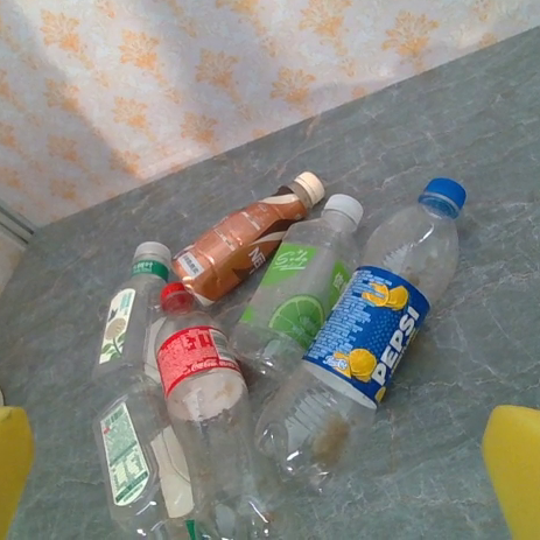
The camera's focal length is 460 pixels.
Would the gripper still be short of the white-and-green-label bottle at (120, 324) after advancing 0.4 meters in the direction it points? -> No
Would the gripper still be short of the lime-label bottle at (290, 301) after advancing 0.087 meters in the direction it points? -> Yes
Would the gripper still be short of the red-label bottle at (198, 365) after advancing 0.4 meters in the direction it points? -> No
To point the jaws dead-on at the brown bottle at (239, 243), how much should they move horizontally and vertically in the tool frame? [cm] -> 1.5 to the left and 9.8 down
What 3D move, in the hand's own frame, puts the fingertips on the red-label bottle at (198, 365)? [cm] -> 4.3 to the left, 15.2 down and 20.4 forward
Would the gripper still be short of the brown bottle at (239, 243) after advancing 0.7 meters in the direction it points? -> No
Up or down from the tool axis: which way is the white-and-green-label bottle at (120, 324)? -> down
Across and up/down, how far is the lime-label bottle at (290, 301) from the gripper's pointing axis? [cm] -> 2.5 to the right and 10.3 down
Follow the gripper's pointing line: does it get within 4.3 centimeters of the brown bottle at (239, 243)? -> No
